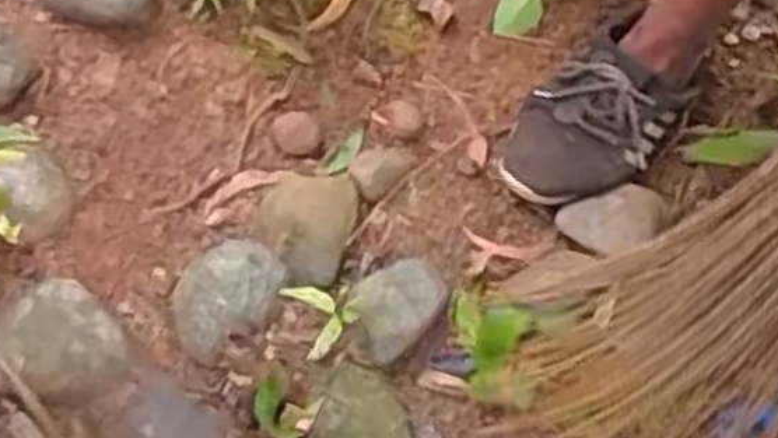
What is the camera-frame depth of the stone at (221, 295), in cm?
89.9
